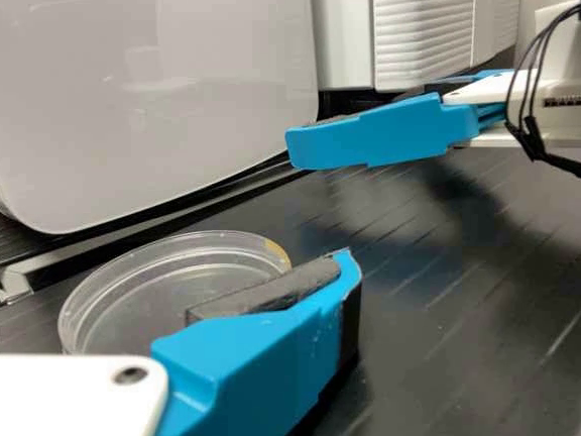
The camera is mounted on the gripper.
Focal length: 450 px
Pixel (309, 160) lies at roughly 27.3 centimetres from the camera.
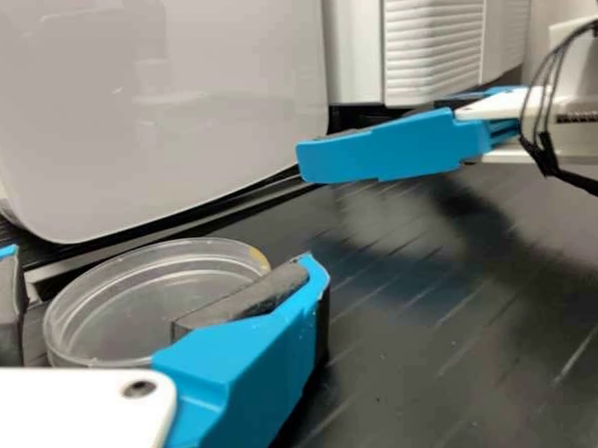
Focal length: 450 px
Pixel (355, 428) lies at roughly 13.2 centimetres from the camera.
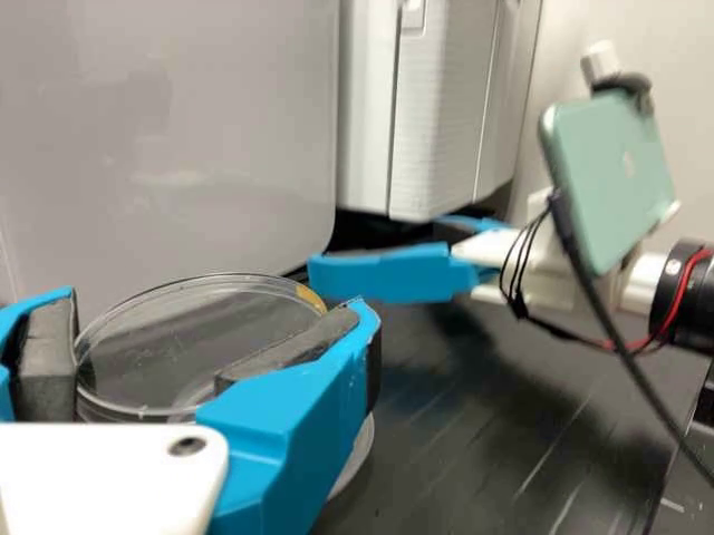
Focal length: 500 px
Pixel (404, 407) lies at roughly 25.6 centimetres from the camera.
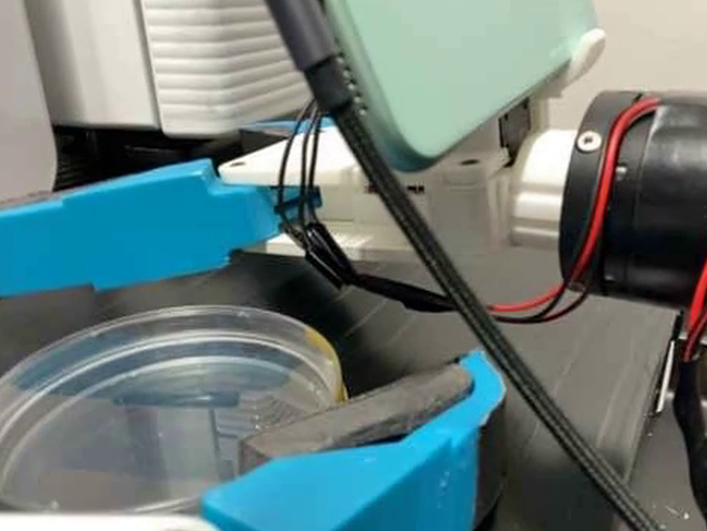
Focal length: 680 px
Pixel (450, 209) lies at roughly 17.9 centimetres from the camera.
